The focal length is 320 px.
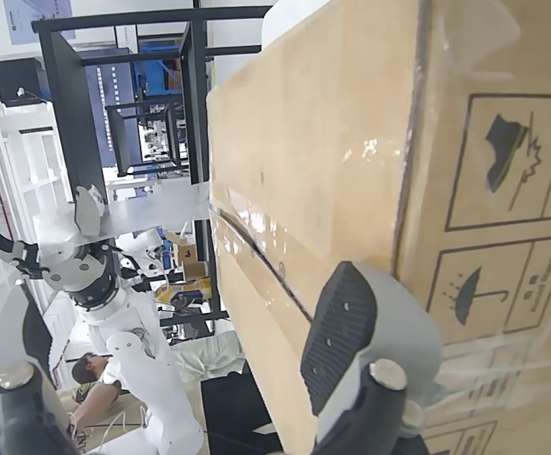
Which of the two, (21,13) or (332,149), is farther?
(21,13)

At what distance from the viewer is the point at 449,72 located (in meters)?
0.096

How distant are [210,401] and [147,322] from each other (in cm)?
65.0

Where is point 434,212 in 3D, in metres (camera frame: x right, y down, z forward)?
(0.046, -0.003, 0.105)

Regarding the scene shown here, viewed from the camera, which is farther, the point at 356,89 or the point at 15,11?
the point at 15,11

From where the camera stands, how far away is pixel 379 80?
0.355ft

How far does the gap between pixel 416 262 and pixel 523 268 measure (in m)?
0.042

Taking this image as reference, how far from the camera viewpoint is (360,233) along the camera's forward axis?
122 millimetres

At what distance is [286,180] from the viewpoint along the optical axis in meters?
0.178

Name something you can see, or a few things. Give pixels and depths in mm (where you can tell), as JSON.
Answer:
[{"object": "box", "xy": [354, 167], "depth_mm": 123}, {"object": "tape strip", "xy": [154, 207]}]

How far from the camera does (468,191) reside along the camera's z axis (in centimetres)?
10.7

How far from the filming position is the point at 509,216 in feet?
0.373

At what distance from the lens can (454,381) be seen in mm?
129

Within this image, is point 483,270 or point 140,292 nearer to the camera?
point 483,270

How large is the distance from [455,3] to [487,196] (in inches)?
2.14

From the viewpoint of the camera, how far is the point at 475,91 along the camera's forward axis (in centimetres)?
9.9

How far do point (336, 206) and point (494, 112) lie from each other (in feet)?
0.179

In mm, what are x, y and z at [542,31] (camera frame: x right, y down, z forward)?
(74, -54, 101)
